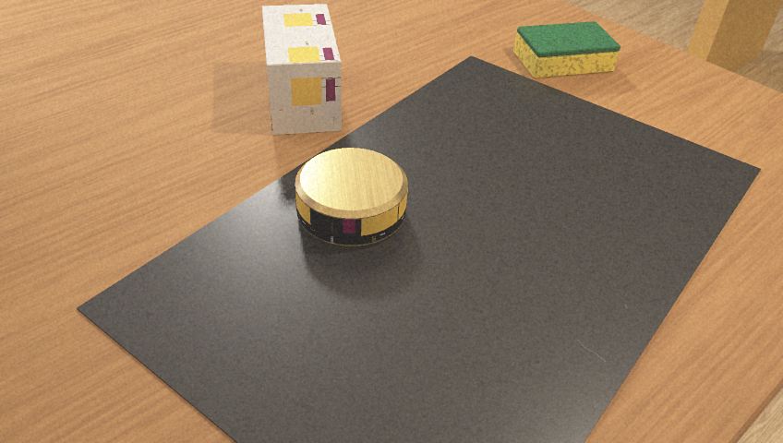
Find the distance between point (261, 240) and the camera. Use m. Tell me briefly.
0.515 m, roughly.
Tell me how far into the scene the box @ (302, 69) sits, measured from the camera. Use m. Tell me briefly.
Estimated at 0.584 m.
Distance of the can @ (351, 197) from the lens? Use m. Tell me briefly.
0.503 m.
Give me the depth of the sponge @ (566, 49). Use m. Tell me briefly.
Looks like 0.708 m.
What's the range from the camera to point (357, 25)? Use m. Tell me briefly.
I'd say 0.797 m.
